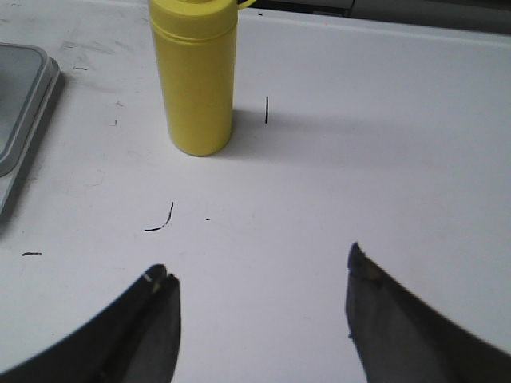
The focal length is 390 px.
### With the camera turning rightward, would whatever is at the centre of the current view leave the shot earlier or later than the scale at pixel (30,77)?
Later.

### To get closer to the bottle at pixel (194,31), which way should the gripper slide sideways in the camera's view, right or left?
Left.

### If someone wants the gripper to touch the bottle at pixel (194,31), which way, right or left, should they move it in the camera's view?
Left.

